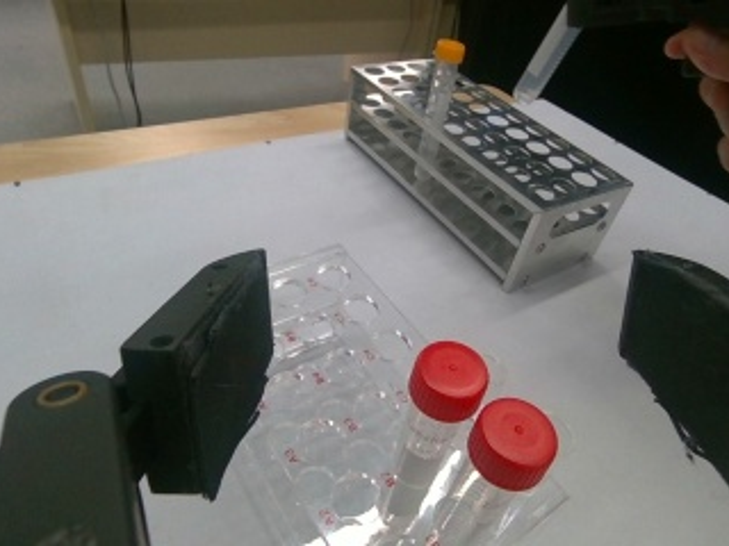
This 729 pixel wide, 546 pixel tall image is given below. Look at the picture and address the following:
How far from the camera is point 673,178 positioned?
1.727 ft

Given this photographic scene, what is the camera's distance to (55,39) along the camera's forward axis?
2.37m

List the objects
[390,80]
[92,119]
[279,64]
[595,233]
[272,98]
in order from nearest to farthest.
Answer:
1. [595,233]
2. [390,80]
3. [92,119]
4. [272,98]
5. [279,64]

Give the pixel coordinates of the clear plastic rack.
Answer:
(329, 385)

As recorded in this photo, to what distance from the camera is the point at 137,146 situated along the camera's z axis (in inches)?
18.77

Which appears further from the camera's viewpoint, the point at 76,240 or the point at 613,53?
the point at 613,53

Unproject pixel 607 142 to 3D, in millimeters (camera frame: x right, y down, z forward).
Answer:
(293, -158, 577)

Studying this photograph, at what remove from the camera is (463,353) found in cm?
13.8

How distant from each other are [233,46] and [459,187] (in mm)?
1413

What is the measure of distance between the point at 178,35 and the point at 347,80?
1178 millimetres

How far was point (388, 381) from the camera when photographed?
0.20 m

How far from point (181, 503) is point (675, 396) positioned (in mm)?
211

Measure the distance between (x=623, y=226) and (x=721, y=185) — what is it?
78.0cm

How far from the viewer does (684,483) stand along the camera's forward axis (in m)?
0.25

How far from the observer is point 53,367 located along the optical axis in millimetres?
267

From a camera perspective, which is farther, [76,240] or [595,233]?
[595,233]

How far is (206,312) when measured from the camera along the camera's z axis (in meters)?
0.07

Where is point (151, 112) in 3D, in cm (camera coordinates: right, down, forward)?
(-82.9, -62.9, 198.3)
